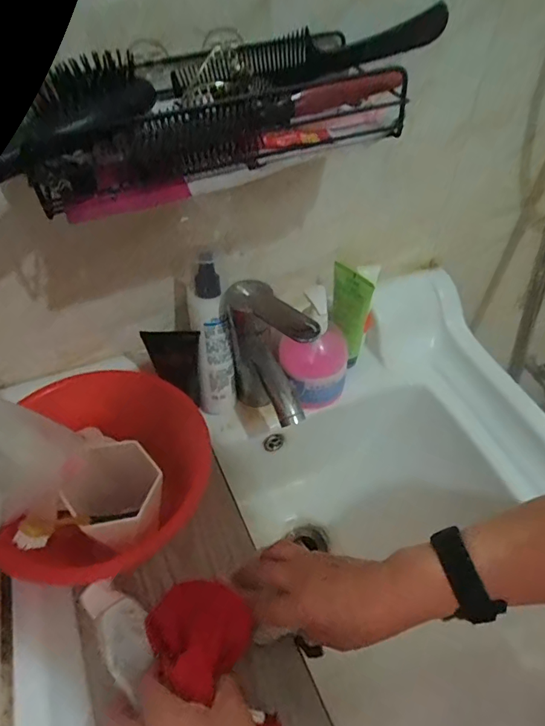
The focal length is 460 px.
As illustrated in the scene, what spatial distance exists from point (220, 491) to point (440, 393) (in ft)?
0.990

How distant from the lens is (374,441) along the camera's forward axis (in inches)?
23.28

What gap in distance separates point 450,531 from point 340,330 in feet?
0.866

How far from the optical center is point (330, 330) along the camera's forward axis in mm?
549

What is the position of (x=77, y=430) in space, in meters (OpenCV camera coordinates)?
(-0.218, 0.075, 0.515)

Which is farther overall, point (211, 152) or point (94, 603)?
point (94, 603)

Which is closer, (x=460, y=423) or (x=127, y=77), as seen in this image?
(x=127, y=77)

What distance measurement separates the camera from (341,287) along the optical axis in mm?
536

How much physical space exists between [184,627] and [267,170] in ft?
1.160

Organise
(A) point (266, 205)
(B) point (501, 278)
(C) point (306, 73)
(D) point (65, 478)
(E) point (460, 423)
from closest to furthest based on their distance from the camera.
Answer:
(D) point (65, 478) < (C) point (306, 73) < (A) point (266, 205) < (E) point (460, 423) < (B) point (501, 278)

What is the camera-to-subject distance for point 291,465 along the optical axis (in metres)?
0.626

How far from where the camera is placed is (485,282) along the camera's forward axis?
0.787m

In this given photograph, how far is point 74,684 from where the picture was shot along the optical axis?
407 millimetres

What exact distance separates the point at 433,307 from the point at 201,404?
1.056 ft

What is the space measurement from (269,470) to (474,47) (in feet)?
1.655

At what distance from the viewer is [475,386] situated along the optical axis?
0.574 metres

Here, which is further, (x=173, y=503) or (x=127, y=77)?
(x=173, y=503)

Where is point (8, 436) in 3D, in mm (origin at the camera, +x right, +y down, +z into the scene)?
(-188, 52, 327)

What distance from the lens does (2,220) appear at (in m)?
0.395

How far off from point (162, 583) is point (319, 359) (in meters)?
0.288

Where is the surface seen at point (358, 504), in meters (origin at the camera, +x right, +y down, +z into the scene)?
(0.113, 0.185, 0.602)

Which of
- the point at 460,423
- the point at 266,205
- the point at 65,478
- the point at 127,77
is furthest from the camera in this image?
the point at 460,423

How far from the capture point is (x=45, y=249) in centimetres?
42.3
